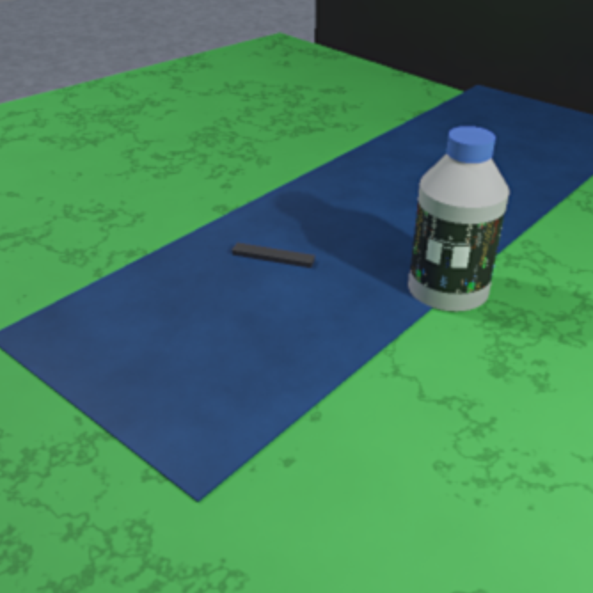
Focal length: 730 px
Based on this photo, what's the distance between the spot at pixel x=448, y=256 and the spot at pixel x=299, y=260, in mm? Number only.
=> 124
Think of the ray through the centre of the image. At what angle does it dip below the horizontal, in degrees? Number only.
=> 36
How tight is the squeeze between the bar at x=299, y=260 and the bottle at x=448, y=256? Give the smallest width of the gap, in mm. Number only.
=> 76
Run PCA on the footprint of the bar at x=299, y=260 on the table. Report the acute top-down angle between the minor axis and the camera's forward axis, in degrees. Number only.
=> 16
